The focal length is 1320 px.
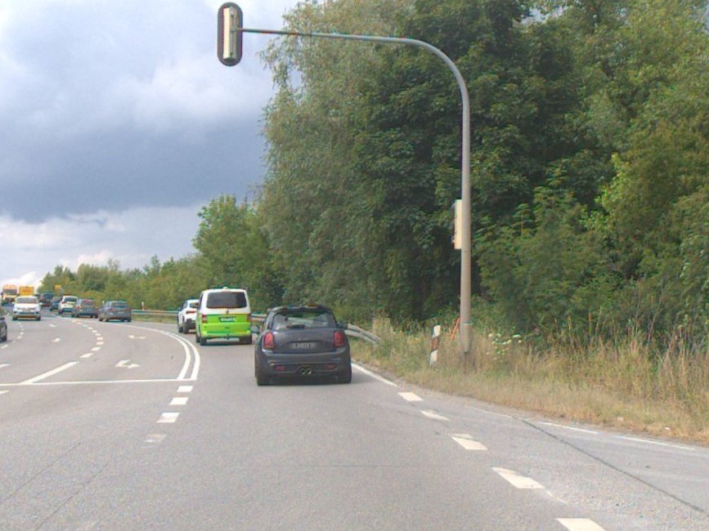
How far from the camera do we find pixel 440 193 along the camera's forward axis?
1390 inches

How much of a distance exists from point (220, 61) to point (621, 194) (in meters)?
12.1

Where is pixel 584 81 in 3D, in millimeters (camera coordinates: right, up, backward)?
(6369, 4864, -36866)

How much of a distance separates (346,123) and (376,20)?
4.73 metres

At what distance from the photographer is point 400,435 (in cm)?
1531

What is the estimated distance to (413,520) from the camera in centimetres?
938

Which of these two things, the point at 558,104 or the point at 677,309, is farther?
the point at 558,104

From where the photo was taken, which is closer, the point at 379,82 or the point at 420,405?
the point at 420,405

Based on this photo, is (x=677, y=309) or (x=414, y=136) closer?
(x=677, y=309)

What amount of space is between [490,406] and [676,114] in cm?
1804

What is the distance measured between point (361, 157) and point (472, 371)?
51.1ft

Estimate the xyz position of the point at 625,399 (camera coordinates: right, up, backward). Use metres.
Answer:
(3.93, -1.87, -19.25)

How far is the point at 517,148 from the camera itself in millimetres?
35970

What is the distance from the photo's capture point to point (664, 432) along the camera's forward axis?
52.7ft

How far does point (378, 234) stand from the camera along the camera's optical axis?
39758mm

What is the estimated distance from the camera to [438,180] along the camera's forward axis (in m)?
37.6

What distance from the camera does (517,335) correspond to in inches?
894

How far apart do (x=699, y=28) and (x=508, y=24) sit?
542cm

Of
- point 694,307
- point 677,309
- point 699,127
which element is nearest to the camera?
point 694,307

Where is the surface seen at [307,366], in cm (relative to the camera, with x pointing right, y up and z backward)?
(-82, -168, -2304)

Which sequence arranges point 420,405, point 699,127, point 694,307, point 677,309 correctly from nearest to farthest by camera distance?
point 420,405, point 694,307, point 677,309, point 699,127

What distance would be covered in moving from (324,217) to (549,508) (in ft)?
120

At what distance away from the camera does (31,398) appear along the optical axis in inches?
862
